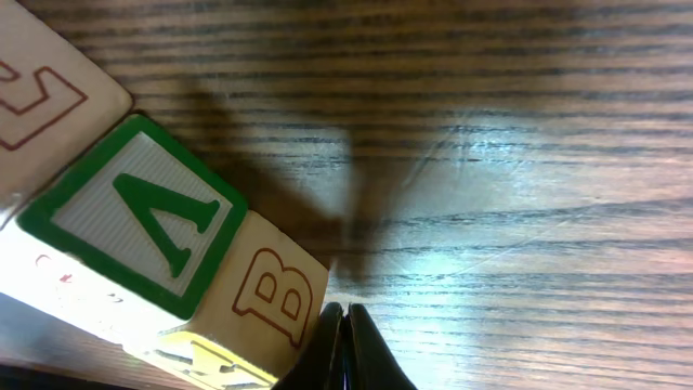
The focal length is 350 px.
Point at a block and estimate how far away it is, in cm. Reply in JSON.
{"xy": [121, 236], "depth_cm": 5.8}
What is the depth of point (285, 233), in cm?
8.6
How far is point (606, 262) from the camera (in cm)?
7.3
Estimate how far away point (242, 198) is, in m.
0.079
